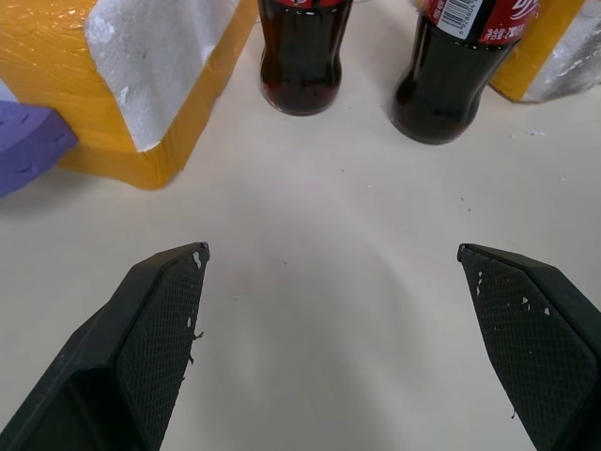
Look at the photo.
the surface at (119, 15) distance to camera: 140mm
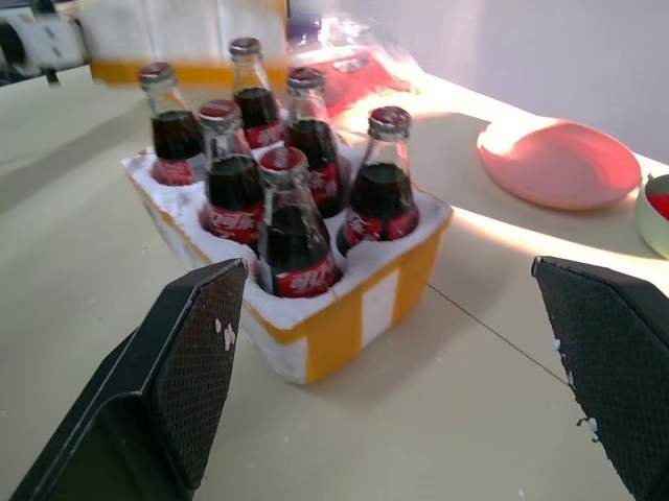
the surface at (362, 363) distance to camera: 338mm
